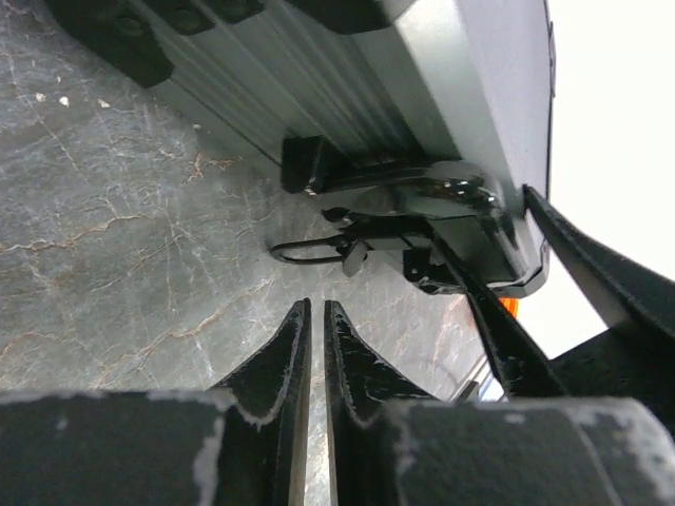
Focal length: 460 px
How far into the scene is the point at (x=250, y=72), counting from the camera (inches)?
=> Roughly 5.4 inches
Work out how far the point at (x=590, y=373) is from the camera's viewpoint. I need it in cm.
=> Roughly 19.5 centimeters
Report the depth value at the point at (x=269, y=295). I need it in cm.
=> Roughly 23.8 centimeters
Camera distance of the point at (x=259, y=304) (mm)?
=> Roughly 232 millimeters
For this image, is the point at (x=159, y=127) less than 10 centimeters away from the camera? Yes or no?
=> No
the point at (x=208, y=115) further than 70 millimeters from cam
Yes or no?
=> Yes
